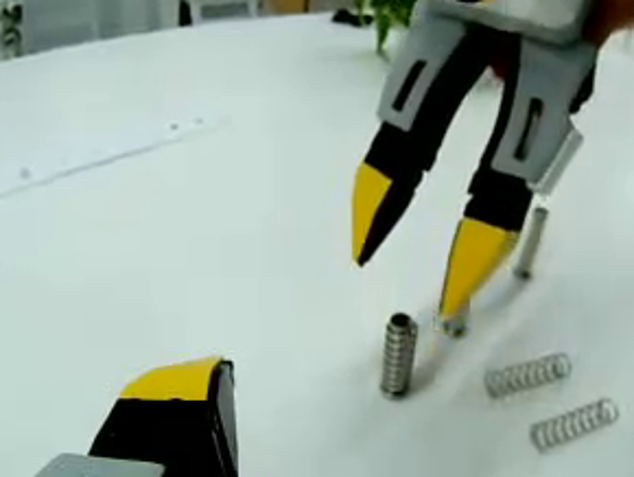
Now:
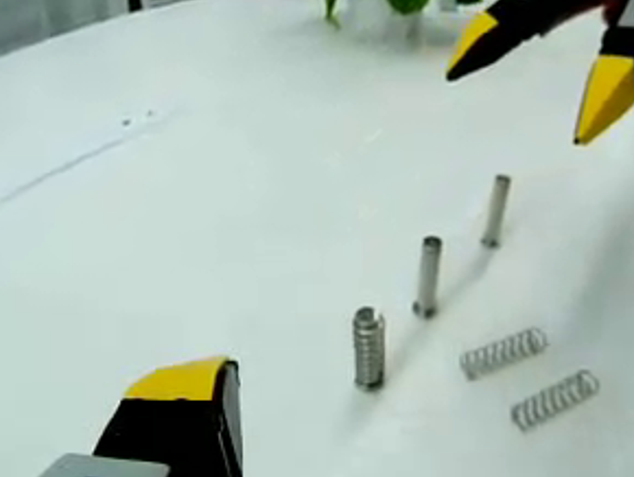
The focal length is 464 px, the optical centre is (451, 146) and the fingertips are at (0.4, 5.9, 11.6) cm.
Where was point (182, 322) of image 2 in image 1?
[206, 324]
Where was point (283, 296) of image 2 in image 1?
[313, 304]
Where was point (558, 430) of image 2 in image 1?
[575, 452]
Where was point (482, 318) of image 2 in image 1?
[509, 341]
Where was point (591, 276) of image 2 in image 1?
[619, 310]
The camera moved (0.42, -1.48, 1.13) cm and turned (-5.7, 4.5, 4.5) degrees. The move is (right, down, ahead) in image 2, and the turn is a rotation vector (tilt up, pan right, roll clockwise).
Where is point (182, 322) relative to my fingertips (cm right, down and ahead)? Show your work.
Match in image 1: (206, 324)
Lens distortion: too large to triangulate
Depth ≈ 23.9 cm
Right of the camera ≈ -16.8 cm
Down from the camera ≈ 11.0 cm
From the fingertips = (right, down, depth) − fingertips = (-16.8, 11.0, 23.9) − (0.4, 5.9, 11.6) = (-17.2, 5.1, 12.3) cm
Between the fingers? no
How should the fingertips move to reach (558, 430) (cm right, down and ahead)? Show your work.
Match in image 1: (575, 452)
Lens distortion: too large to triangulate
Depth ≈ 21.3 cm
Right of the camera ≈ 5.8 cm
Down from the camera ≈ 15.4 cm
From the fingertips = (right, down, depth) − fingertips = (5.8, 15.4, 21.3) − (0.4, 5.9, 11.6) = (5.4, 9.5, 9.7) cm
Between the fingers? no
